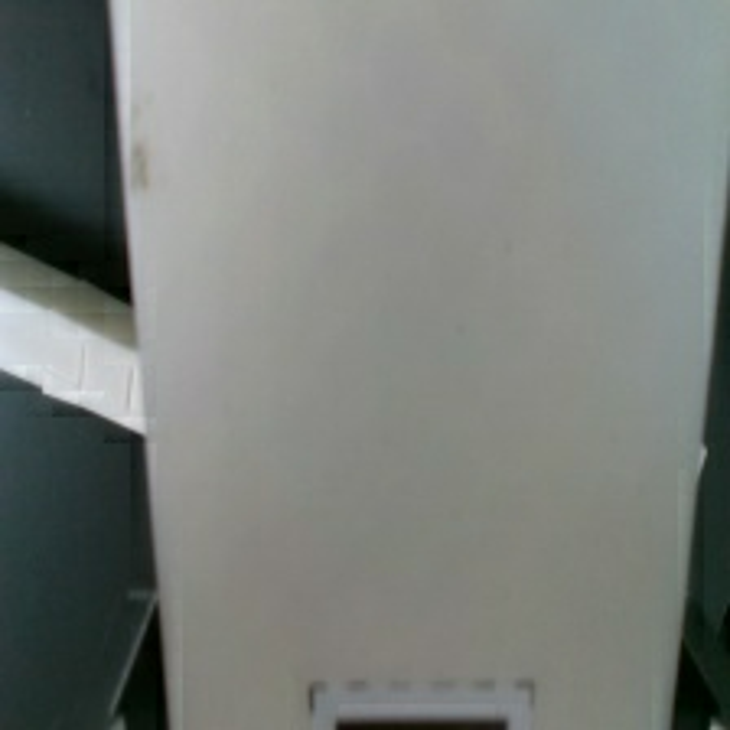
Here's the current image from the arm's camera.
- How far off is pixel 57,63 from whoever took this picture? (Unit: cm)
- 21.9cm
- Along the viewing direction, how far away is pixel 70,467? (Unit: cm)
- 25.2cm
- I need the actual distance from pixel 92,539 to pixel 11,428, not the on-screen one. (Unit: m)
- 0.047m
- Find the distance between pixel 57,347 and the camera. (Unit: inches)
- 8.3in
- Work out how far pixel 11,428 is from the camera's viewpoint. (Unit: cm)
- 24.5cm
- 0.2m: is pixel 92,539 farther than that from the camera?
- Yes
